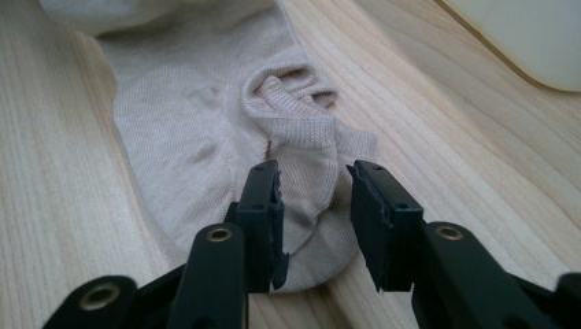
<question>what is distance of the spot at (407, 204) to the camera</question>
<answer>Around 68 mm.</answer>
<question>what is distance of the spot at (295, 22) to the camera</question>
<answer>Around 159 mm.</answer>
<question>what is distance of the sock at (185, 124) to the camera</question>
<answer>Around 114 mm.</answer>
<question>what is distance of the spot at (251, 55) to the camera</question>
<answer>Around 132 mm.</answer>
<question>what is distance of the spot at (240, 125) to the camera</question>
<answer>Around 109 mm.</answer>
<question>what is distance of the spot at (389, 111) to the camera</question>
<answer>Around 135 mm.</answer>
